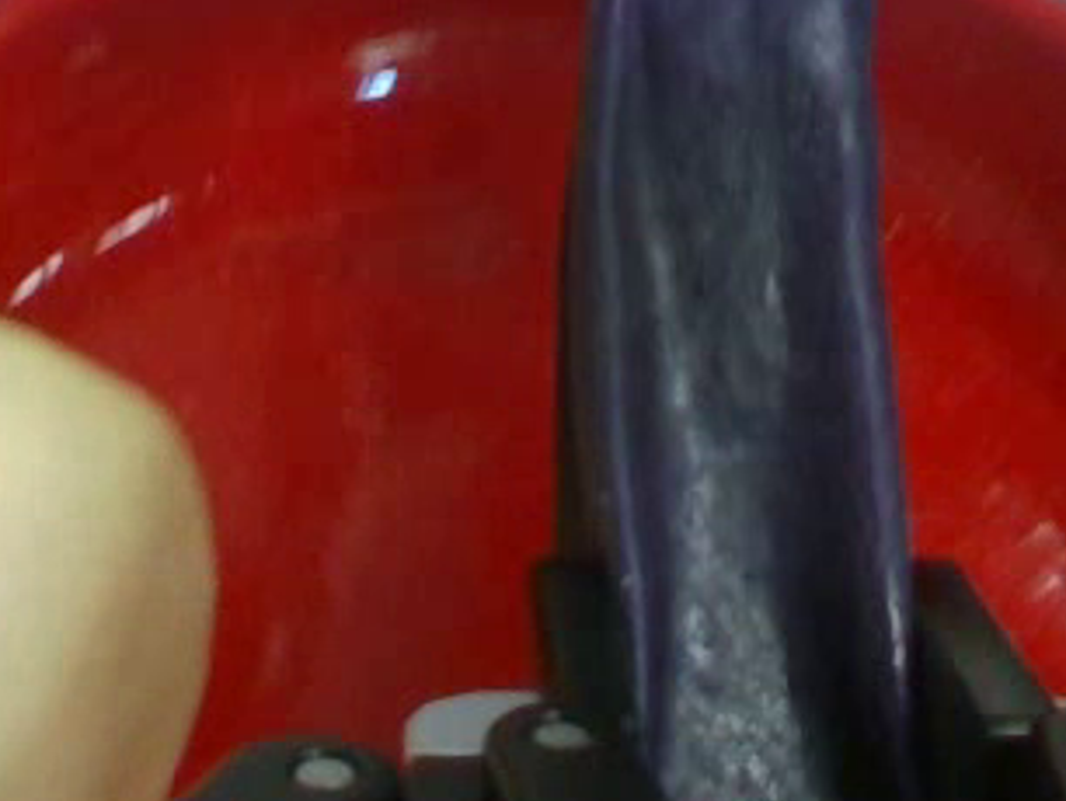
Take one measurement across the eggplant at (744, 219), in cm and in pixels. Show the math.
True size: about 2.6 cm
Edge pixels: (568, 226), (874, 214)
Size in the image = sqrt((874 - 568)^2 + (226 - 214)^2) = 306 px
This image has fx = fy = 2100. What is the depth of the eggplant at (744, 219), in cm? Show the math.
Depth = focal length * true size / size in the image = 2100 * 2.6 / 306 = 17.8 cm
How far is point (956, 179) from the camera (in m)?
0.281
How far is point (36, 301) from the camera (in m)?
0.298
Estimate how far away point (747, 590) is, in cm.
16.8
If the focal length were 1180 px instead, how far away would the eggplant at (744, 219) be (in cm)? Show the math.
Depth = focal length * true size / size in the image = 1180 * 2.6 / 306 = 10.0 cm
